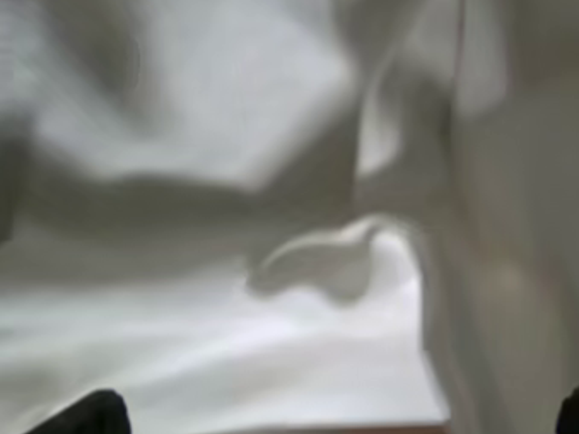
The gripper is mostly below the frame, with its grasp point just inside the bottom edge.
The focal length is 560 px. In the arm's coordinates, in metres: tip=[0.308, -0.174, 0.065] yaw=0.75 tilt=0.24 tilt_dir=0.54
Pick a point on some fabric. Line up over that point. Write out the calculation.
Fabric: pixel (275, 142)
Where the gripper would land: (286, 236)
Error right in the image ≈ -0.001 m
Error up in the image ≈ 0.024 m
Image right, in the arm's axes = (cos(yaw), sin(yaw)) = (cos(0.75), sin(0.75)) = (0.732, 0.682)
Image up, in the arm's axes = (-sin(yaw), cos(yaw)) = (-0.682, 0.732)
Move = error right × image right + error up × image up = -0.001 × (0.732, 0.682) + 0.024 × (-0.682, 0.732) = (-0.017, 0.017) m
Goal = tip + move = (0.308, -0.174) + (-0.017, 0.017) = (0.291, -0.157) m
Length of the move = √((-0.017)² + 0.017²) = 0.024 m
Lined up before the move (within 0.02 m)? 0.024 ≥ 0.02, so no
